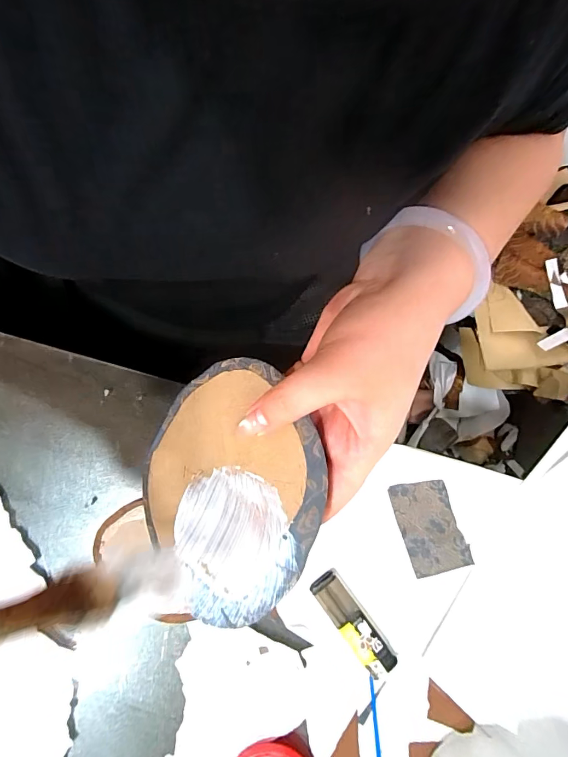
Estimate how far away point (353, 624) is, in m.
0.309
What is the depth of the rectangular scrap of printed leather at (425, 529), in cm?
33.0
